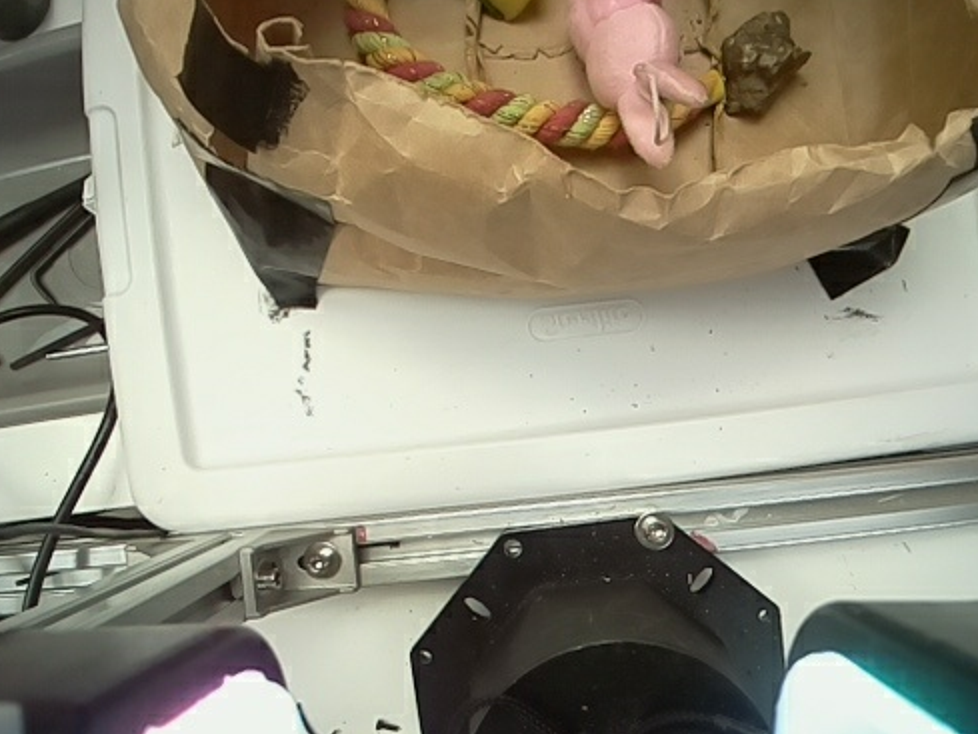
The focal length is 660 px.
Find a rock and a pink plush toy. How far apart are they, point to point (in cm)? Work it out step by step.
Rock: pixel (763, 57), depth ≈ 25.8 cm
Pink plush toy: pixel (625, 37), depth ≈ 24.2 cm
Difference across the image ≈ 5.9 cm
Depth difference = 25.8 - 24.2 = 1.6 cm
Total distance = √(difference across the image² + depth difference²) = √(5.9² + 1.6²) = 6.1 cm
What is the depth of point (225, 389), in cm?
28.1
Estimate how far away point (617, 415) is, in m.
0.28
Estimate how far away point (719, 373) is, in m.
0.28
